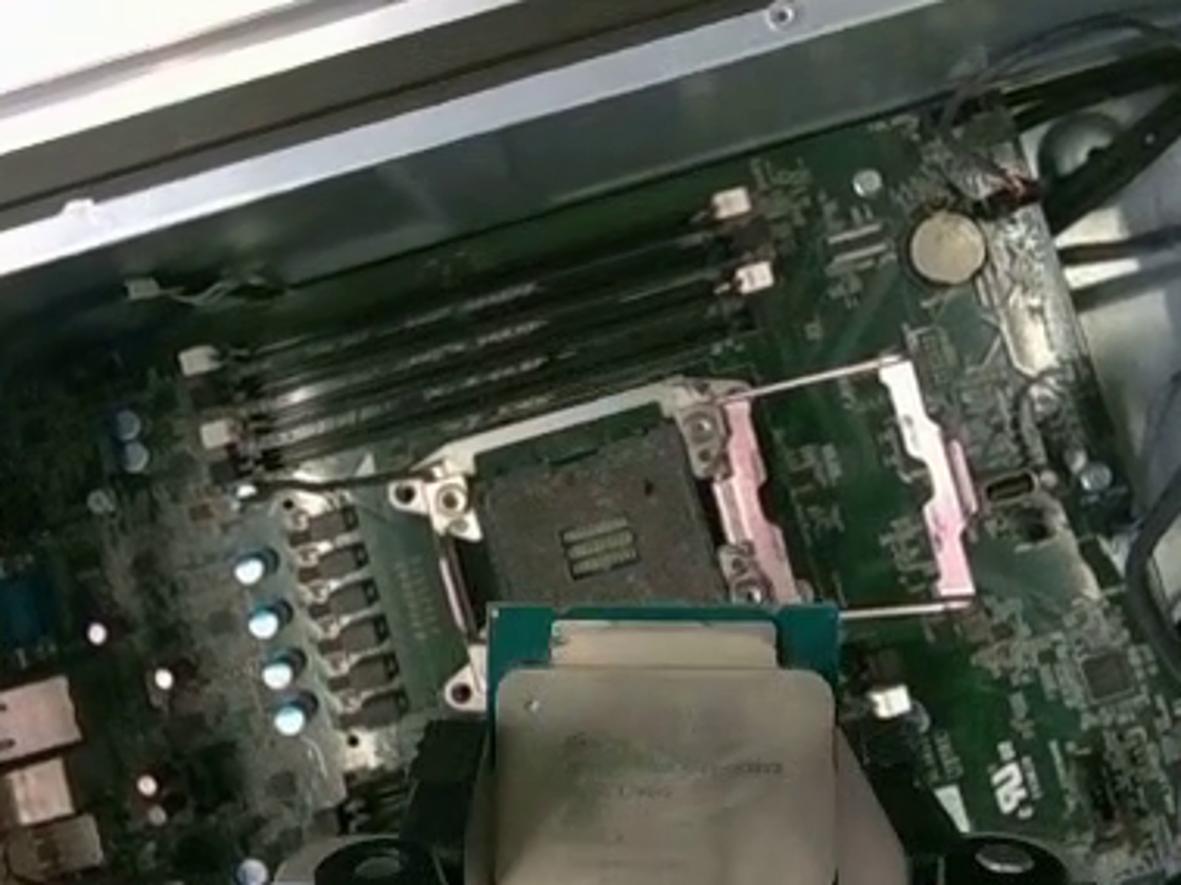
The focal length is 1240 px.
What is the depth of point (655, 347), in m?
0.338
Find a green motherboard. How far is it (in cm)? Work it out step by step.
Pixel: (269, 500)
Edges: (80, 710), (1124, 481)
Size in the image = sqrt((1124 - 80)^2 + (710 - 481)^2) = 1069 px
Actual size ≈ 28.3 cm
Depth = focal length * actual size / size in the image = 1240 * 28.3 / 1069 = 32.8 cm
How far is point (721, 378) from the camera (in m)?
0.338
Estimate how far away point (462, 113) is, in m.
0.196
